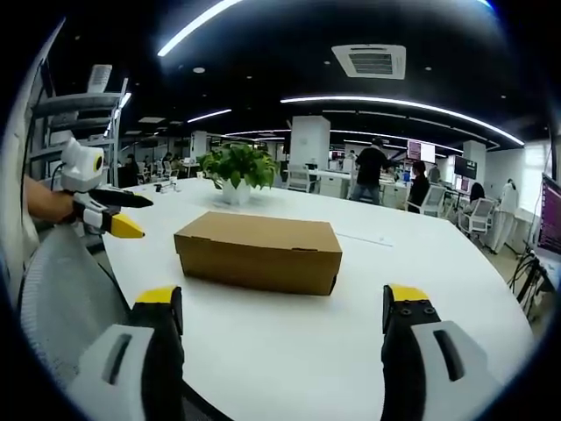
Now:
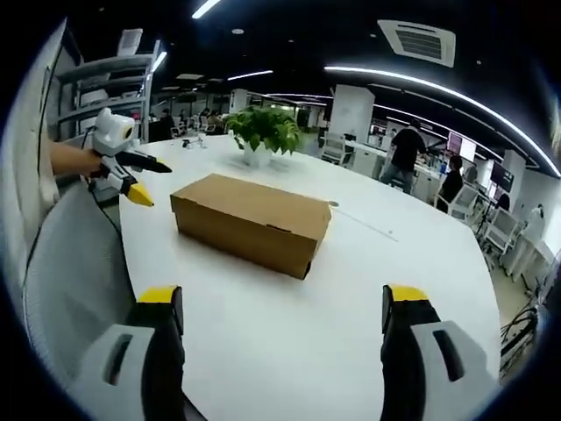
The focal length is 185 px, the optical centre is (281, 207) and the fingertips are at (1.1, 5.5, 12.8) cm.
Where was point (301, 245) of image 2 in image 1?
[323, 261]
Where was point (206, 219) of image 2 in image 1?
[216, 255]
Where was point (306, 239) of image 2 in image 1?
[331, 254]
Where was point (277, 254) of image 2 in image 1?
[300, 276]
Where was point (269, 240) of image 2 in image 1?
[288, 264]
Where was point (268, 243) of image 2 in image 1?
[287, 267]
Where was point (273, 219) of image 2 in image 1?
[292, 243]
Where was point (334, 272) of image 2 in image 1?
[350, 283]
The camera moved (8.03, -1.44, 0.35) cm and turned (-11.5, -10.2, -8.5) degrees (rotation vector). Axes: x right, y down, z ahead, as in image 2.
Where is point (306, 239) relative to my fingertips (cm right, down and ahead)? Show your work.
Match in image 1: (331, 254)
Lens distortion: small
Corrected for the turn = (331, 254) rotated by (11.5, 10.2, 8.5) degrees = (361, 227)
Parallax in x = 361 - 306 = 55 px
Pixels from centre = 361 - 281 = 80 px
Depth = (focal length × move right - pixels from centre × move ahead) / parallax = (185 × 8.03 - 80 × 0.35) / 55 = (1485.55 - 28) / 55 = 1457.55 / 55 = 26.5 cm
Right of the camera ≈ 3.7 cm
Down from the camera ≈ 4.7 cm
From the fingertips = (right, down, depth) - fingertips = (3.7, 4.7, 26.5) - (1.1, 5.5, 12.8) = (2.6, -0.8, 13.7) cm
If I closed now, would that point be between the fingertips? no
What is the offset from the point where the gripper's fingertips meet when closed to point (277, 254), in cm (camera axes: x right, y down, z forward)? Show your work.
Match in image 1: (300, 276)
Lens distortion: small
Corrected for the turn = (300, 276) rotated by (11.5, 10.2, 8.5) degrees = (325, 242)
Parallax in x = 325 - 277 = 48 px
Pixels from centre = 325 - 281 = 44 px
Depth = (focal length × move right - pixels from centre × move ahead) / parallax = (185 × 8.03 - 44 × 0.35) / 48 = (1485.55 - 15.4) / 48 = 1470.15 / 48 = 30.6 cm
Right of the camera ≈ -0.6 cm
Down from the camera ≈ 8.0 cm
From the fingertips = (right, down, depth) - fingertips = (-0.6, 8.0, 30.6) - (1.1, 5.5, 12.8) = (-1.7, 2.5, 17.8) cm
If I closed now, would that point be between the fingertips? no
